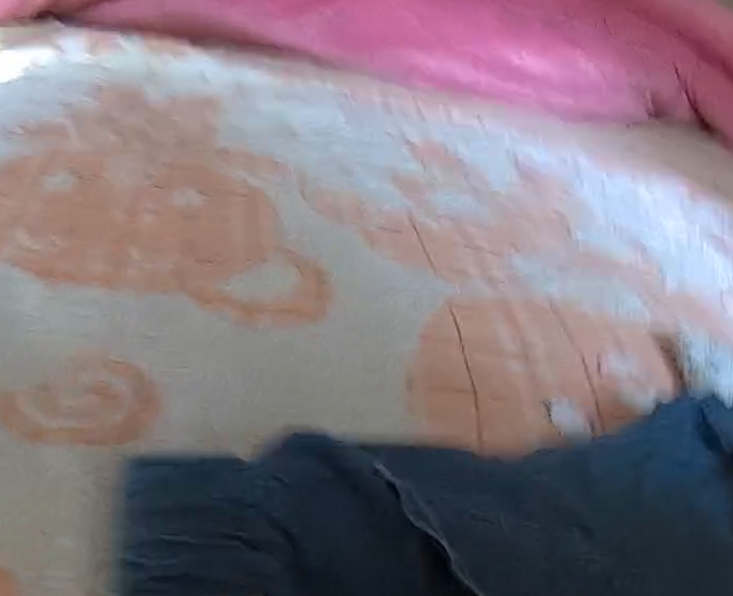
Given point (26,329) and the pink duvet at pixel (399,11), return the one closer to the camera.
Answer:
point (26,329)
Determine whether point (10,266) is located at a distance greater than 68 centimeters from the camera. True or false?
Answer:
false
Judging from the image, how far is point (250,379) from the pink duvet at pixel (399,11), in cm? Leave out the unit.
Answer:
70.6
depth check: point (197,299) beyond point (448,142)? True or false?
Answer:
false
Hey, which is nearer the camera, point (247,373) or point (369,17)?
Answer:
point (247,373)
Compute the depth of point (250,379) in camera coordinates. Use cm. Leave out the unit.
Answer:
29.3
